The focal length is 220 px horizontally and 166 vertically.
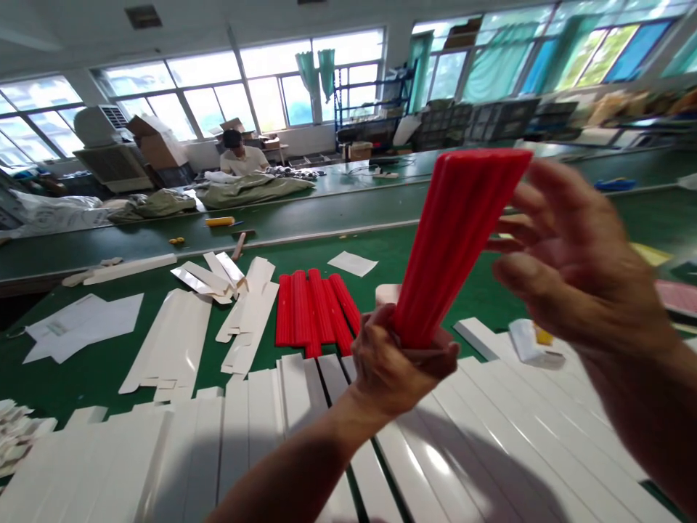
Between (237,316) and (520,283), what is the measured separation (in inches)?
25.54

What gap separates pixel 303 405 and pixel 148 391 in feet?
1.27

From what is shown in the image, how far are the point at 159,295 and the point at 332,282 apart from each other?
649mm

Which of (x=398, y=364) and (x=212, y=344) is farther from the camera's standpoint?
(x=212, y=344)

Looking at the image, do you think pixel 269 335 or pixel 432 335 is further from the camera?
pixel 269 335

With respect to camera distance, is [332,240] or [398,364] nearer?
[398,364]

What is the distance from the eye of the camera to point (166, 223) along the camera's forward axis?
4.186ft

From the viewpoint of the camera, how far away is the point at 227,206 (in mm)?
1369

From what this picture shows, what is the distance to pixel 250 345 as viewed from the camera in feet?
1.81

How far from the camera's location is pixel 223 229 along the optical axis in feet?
3.75

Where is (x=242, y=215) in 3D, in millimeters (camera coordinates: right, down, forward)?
(-675, -390, 1300)

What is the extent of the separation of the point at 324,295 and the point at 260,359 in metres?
0.29

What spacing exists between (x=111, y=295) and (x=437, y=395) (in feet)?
3.71

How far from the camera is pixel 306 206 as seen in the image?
4.915ft

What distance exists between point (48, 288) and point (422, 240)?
1448mm

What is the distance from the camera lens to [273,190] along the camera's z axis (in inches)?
59.03

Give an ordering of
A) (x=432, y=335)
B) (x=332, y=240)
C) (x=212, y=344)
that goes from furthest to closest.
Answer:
(x=332, y=240) → (x=212, y=344) → (x=432, y=335)

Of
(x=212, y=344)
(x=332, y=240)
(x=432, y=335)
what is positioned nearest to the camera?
(x=432, y=335)

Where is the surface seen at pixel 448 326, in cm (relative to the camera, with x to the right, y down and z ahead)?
(25.7, 23.0, 67.8)

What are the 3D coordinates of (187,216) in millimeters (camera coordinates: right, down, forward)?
(-1167, -439, 1396)

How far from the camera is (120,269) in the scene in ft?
2.67

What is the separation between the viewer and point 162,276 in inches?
30.66

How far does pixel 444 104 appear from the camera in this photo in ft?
17.86
